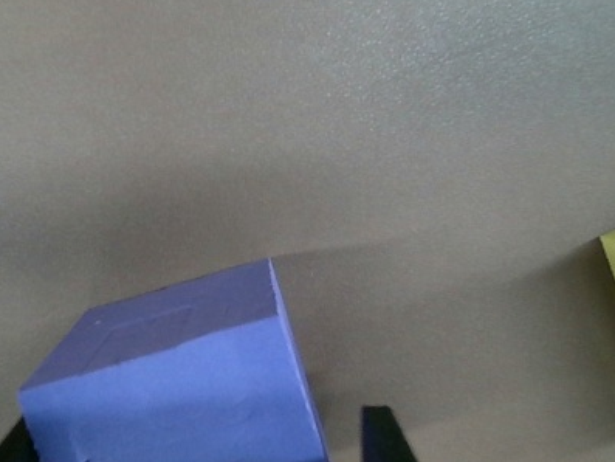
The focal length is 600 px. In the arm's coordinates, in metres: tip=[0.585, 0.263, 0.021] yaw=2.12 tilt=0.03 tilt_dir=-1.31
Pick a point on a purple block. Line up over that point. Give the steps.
Purple block: at (171, 414)
Where the gripper would land: (208, 425)
Error right in the image ≈ -0.005 m
Error up in the image ≈ 0.019 m
Image right, in the arm's axes = (cos(yaw), sin(yaw)) = (cos(2.12), sin(2.12)) = (-0.522, 0.853)
Image up, in the arm's axes = (-sin(yaw), cos(yaw)) = (-0.853, -0.522)
Move = error right * image right + error up * image up = -0.005 * (-0.522, 0.853) + 0.019 * (-0.853, -0.522) = (-0.014, -0.014) m
Goal = tip + move = (0.585, 0.263) + (-0.014, -0.014) = (0.571, 0.249) m
Length of the move = sqrt((-0.014)^2 + (-0.014)^2) = 0.01980 m
Lined up already (within 0.02 m)? 0.01980 < 0.02, so yes
